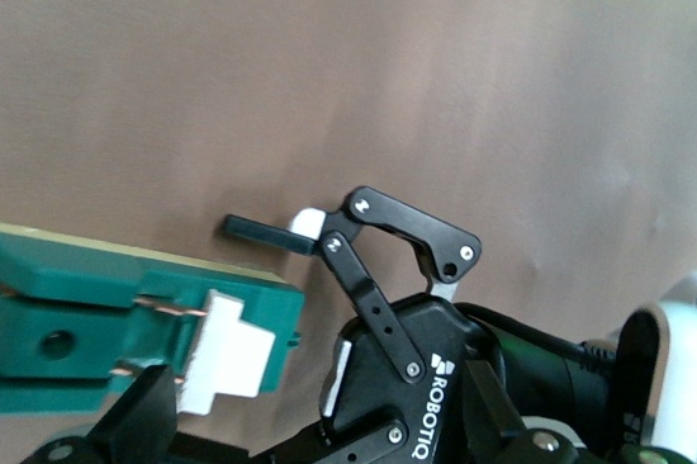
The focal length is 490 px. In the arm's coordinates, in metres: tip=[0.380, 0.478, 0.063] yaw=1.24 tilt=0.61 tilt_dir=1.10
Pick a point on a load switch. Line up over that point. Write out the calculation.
Load switch: pixel (72, 316)
Spot straight below the gripper: (266, 326)
Gap right in the picture ≈ -0.067 m
Gap up in the picture ≈ 0.030 m
Picture right, in the arm's axes = (cos(yaw), sin(yaw)) = (cos(1.24), sin(1.24)) = (0.325, 0.946)
Picture up, in the arm's axes = (-sin(yaw), cos(yaw)) = (-0.946, 0.325)
Move = gap right · picture right + gap up · picture up = -0.067 · (0.325, 0.946) + 0.030 · (-0.946, 0.325) = (-0.050, -0.054) m
New position = tip + move = (0.380, 0.478) + (-0.050, -0.054) = (0.330, 0.424) m
Distance to move = √((-0.050)² + (-0.054)²) = 0.074 m
Lined up before the move (within 0.02 m)? 0.074 ≥ 0.02, so no
